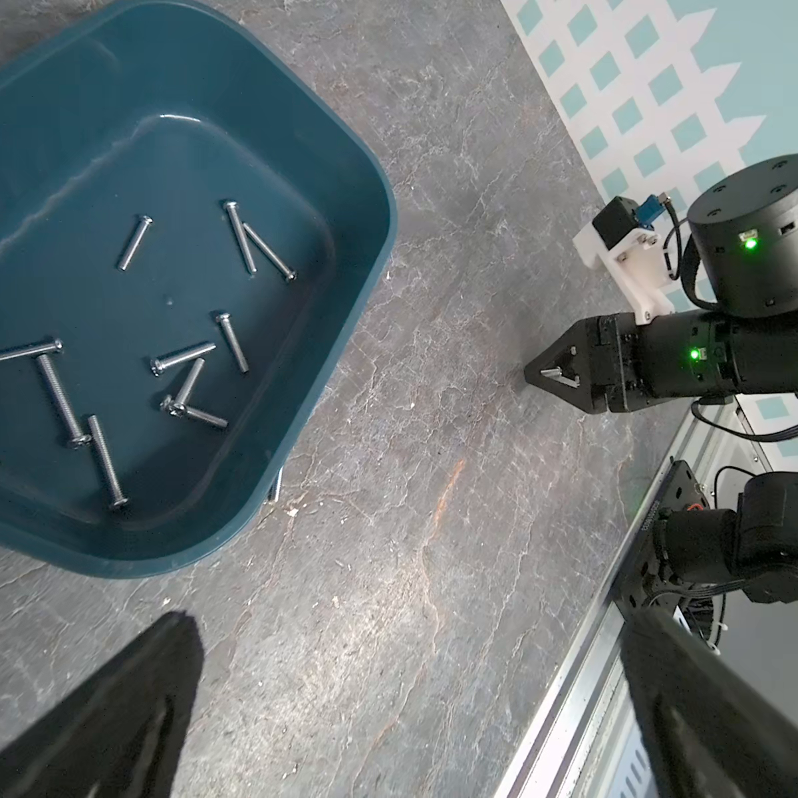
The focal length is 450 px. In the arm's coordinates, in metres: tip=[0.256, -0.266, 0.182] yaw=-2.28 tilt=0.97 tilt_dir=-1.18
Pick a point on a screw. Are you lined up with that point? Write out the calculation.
Screw: pixel (96, 427)
Spot straight below the gripper: (226, 597)
Error right in the image ~ -0.070 m
Error up in the image ~ 0.071 m
Image right, in the arm's axes = (cos(yaw), sin(yaw)) = (cos(-2.28), sin(-2.28)) = (-0.651, -0.759)
Image up, in the arm's axes = (-sin(yaw), cos(yaw)) = (0.759, -0.651)
Move = error right * image right + error up * image up = -0.070 * (-0.651, -0.759) + 0.071 * (0.759, -0.651) = (0.099, 0.007) m
Goal = tip + move = (0.256, -0.266) + (0.099, 0.007) = (0.355, -0.259) m
Distance to move = sqrt(0.099**2 + 0.007**2) = 0.099 m
Lined up (within 0.02 m)? 0.099 >= 0.02, so no
